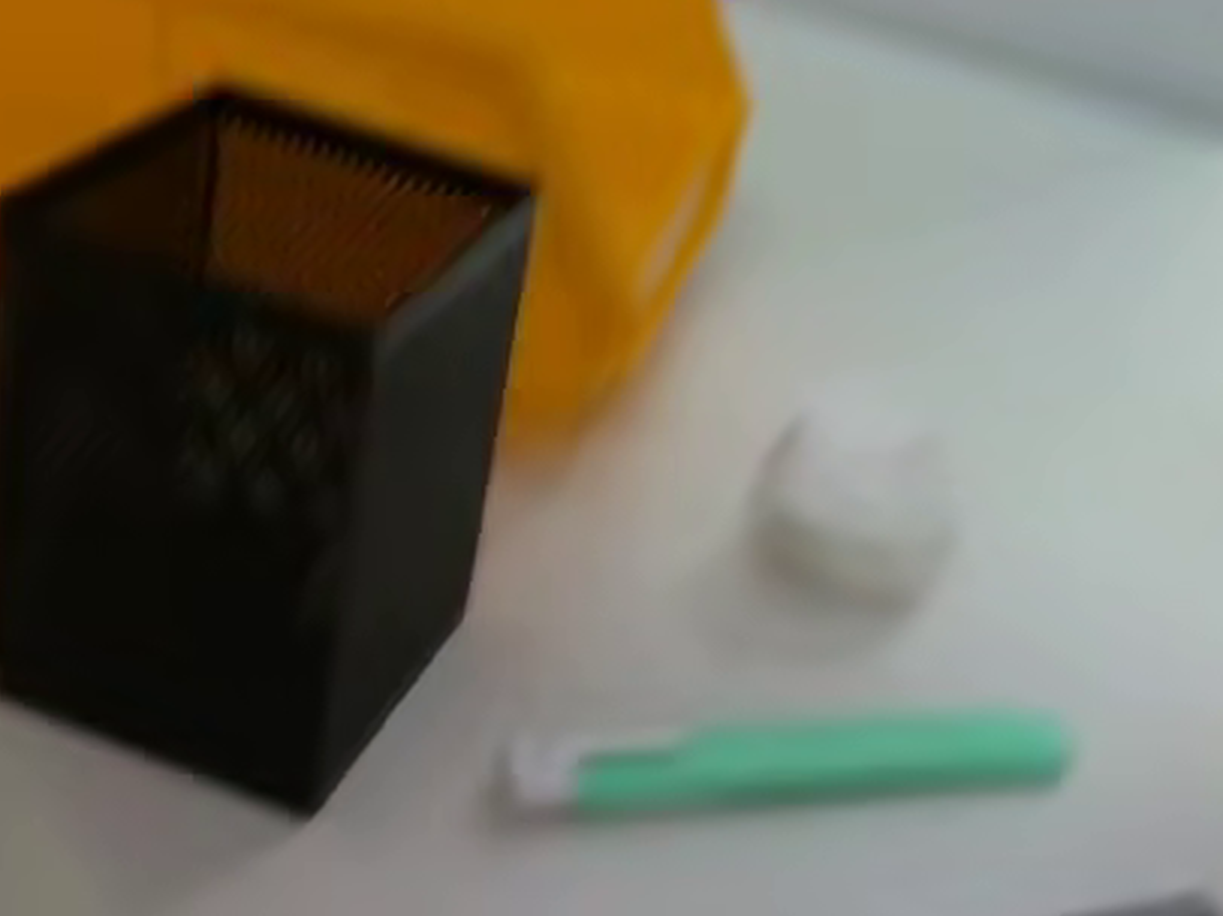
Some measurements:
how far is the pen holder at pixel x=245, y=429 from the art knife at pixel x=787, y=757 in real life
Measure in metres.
roughly 0.133m
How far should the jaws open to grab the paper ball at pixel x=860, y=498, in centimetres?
roughly 4.8cm
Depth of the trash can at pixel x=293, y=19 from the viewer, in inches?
roughly 16.4in
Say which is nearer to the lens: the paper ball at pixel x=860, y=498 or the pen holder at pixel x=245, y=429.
the pen holder
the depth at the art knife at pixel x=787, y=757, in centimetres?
roughly 37.4cm
